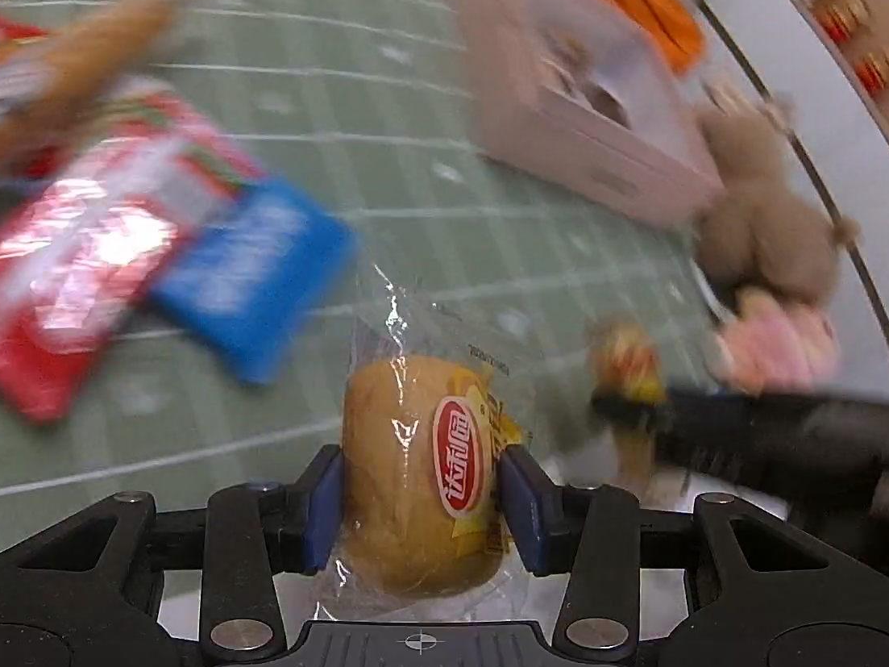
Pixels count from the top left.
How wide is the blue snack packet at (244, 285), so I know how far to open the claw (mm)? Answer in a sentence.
In reality, the blue snack packet at (244, 285) is 54 mm wide.
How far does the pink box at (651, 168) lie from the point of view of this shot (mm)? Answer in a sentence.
Looking through the camera, the pink box at (651, 168) is about 399 mm away.
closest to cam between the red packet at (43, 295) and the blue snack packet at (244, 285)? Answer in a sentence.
Comparing the red packet at (43, 295) with the blue snack packet at (244, 285), the nearer to the camera is the red packet.
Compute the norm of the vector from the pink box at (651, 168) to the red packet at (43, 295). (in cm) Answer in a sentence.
The pink box at (651, 168) and the red packet at (43, 295) are 38.0 cm apart.
